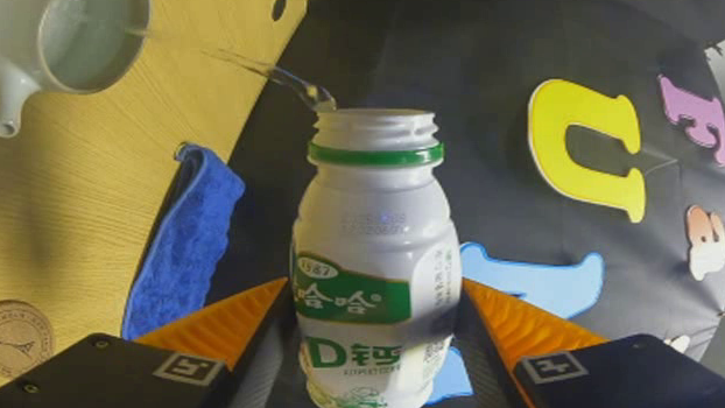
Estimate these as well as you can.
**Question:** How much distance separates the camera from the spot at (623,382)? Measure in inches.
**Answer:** 2.5 inches

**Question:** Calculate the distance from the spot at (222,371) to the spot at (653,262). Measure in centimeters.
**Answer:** 73.5 centimeters

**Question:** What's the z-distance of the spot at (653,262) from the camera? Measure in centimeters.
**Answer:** 54.4 centimeters

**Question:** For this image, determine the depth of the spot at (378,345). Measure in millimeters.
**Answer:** 121 millimeters

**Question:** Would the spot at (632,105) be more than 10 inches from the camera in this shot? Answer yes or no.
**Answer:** yes

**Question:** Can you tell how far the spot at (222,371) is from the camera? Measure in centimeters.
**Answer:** 8.0 centimeters

